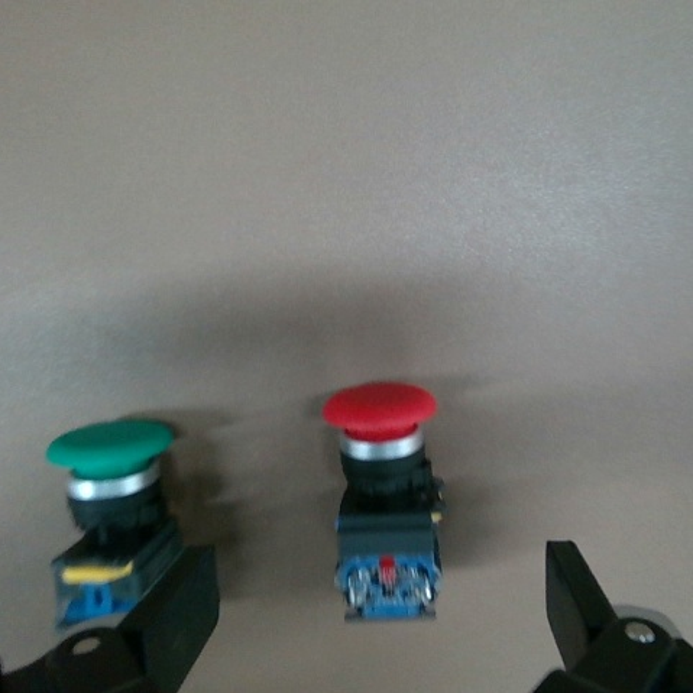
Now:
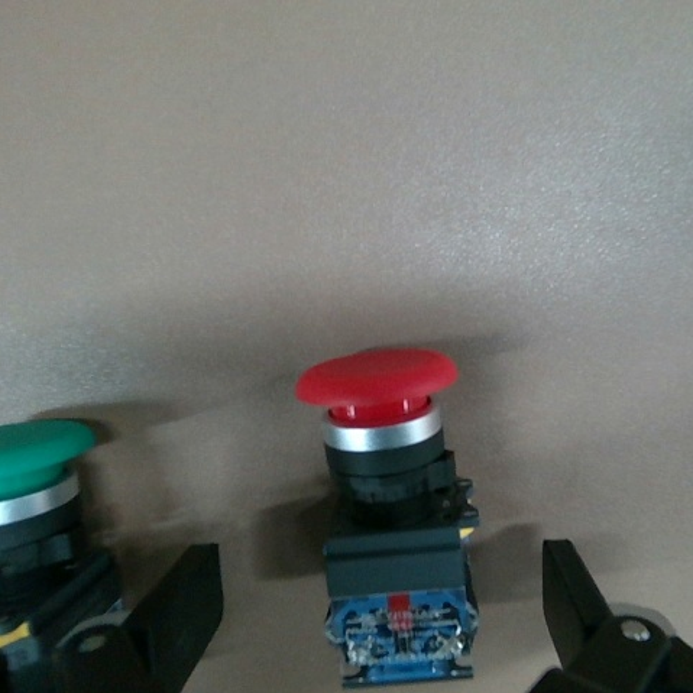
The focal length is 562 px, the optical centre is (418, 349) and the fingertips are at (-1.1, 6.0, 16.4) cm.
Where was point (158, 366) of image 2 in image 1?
[218, 384]
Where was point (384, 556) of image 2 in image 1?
[378, 531]
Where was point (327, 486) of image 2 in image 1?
[338, 478]
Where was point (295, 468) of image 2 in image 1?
[316, 463]
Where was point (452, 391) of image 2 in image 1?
[432, 416]
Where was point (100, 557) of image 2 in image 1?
[172, 522]
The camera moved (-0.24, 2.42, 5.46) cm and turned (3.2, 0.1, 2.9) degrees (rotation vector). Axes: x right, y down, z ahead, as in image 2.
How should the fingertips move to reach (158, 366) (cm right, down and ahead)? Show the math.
Match in image 1: (218, 384)
Lens distortion: small
With the camera's turn undone = (218, 384) rotated by (-3.2, -0.1, -2.9) degrees = (219, 426)
Shift in x = 219 − 158 = 61 px
Pixels from centre = 219 − 418 = -199 px
Depth = (focal length × move right − pixels from centre × move ahead) / shift = (562 × (-0.24) − (-199) × 5.46) / 61 = (-134.88 − (-1086.54)) / 61 = 951.66 / 61 = 15.6 cm
Right of the camera = (x − centre x) × depth / focal length = (158 − 418) × 15.6 / 562 = -7.2 cm
Down from the camera = (y − centre y) × depth / focal length = (366 − 349) × 15.6 / 562 = 0.5 cm
From the fingertips = (right, down, depth) − fingertips = (-7.2, 0.5, 15.6) − (-1.1, 6.0, 16.4) = (-6.1, -5.5, -0.8) cm
Between the fingers? no
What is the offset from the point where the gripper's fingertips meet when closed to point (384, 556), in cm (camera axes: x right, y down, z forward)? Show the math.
Match in image 1: (378, 531)
Lens distortion: small
With the camera's turn undone = (378, 531) rotated by (-3.2, -0.1, -2.9) degrees = (386, 568)
Shift in y = 568 − 556 = 12 px
Pixels from centre = 568 − 349 = 219 px
Depth = (focal length × move down − pixels from centre × move ahead) / shift = (562 × 2.42 − 219 × 5.46) / 12 = (1360.04 − 1195.74) / 12 = 164.3 / 12 = 13.7 cm
Right of the camera = (x − centre x) × depth / focal length = (384 − 418) × 13.7 / 562 = -0.8 cm
Down from the camera = (y − centre y) × depth / focal length = (556 − 349) × 13.7 / 562 = 5.0 cm
From the fingertips = (right, down, depth) − fingertips = (-0.8, 5.0, 13.7) − (-1.1, 6.0, 16.4) = (0.3, -1.0, -2.7) cm
Between the fingers? maybe
